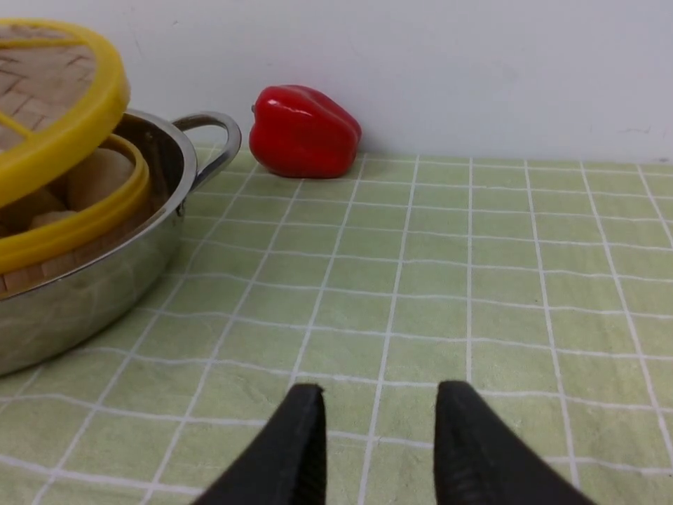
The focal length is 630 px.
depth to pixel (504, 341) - 33.5cm
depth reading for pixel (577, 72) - 47.3cm
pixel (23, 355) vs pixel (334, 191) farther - pixel (334, 191)
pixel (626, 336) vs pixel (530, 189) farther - pixel (530, 189)
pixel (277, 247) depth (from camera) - 42.5cm
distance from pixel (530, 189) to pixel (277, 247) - 19.4cm
